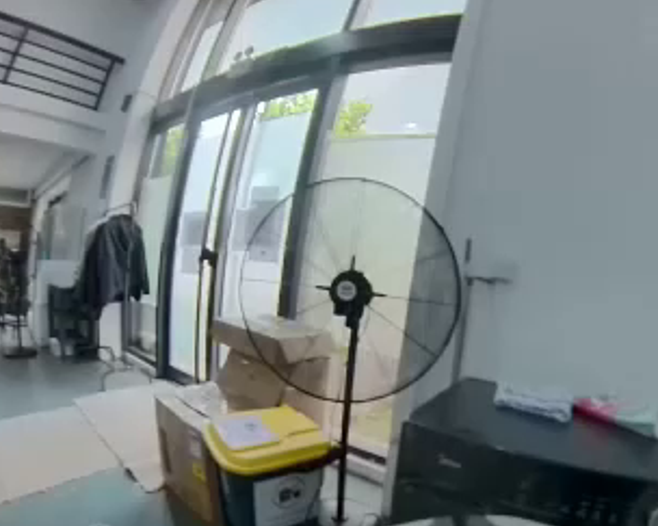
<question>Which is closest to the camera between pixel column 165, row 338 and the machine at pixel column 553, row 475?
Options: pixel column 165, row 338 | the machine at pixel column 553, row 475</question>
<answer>the machine at pixel column 553, row 475</answer>
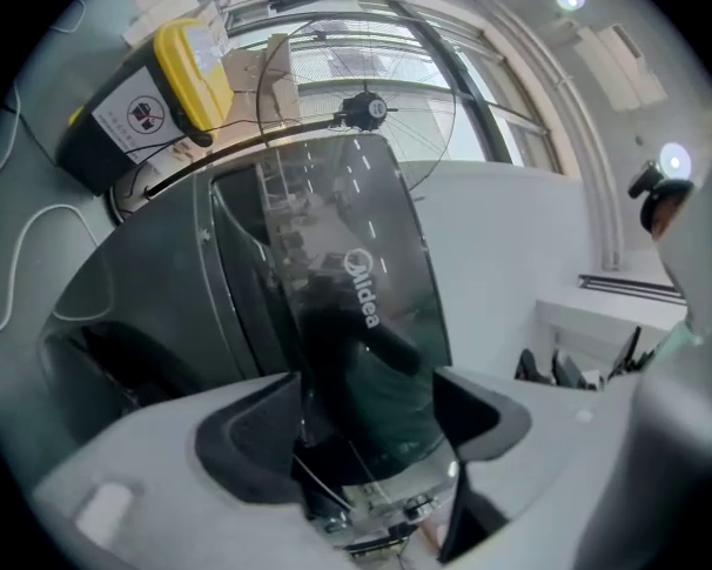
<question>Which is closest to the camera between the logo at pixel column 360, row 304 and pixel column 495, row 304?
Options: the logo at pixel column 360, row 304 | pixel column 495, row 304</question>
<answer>the logo at pixel column 360, row 304</answer>
